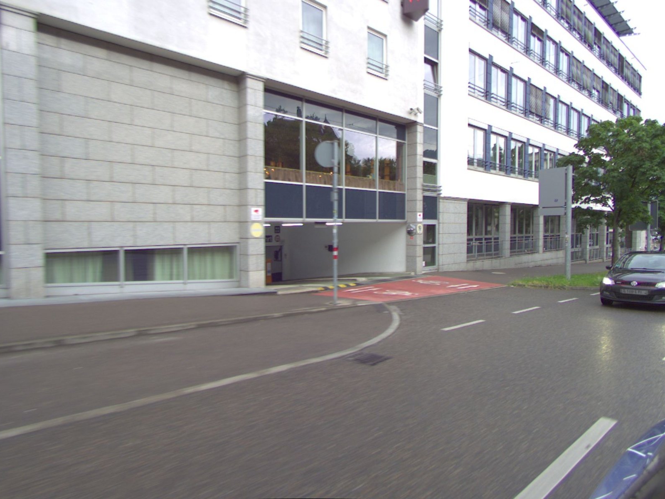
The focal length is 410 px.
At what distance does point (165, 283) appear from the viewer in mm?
10779

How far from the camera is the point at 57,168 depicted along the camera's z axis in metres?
8.92

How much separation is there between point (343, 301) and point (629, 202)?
51.6 ft

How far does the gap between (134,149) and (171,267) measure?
3246 millimetres

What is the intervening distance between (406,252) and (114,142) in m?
12.6

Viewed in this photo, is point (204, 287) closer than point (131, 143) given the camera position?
No

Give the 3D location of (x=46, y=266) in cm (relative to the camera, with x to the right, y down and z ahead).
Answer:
(-663, 38, 921)

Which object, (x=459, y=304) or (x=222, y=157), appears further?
(x=222, y=157)

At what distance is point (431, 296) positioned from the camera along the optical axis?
38.0ft

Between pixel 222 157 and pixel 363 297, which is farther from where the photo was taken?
pixel 222 157

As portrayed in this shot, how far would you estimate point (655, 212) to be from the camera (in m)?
23.6

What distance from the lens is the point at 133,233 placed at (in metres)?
10.1

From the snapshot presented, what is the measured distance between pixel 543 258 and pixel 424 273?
1364cm

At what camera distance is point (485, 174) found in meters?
21.8

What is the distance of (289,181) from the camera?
533 inches

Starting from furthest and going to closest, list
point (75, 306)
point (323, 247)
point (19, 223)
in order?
point (323, 247), point (19, 223), point (75, 306)

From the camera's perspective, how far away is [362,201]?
16.1 m

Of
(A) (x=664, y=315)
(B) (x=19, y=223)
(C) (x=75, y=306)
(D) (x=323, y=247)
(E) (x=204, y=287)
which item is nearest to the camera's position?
(C) (x=75, y=306)

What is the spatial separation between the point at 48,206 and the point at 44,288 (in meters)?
1.79

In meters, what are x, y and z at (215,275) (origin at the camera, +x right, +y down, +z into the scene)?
(-3.54, 0.77, 12.30)

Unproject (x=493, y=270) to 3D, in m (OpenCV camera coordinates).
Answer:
(7.84, 0.98, 20.59)

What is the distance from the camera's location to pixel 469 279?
636 inches

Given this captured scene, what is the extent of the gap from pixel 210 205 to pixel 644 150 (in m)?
16.9
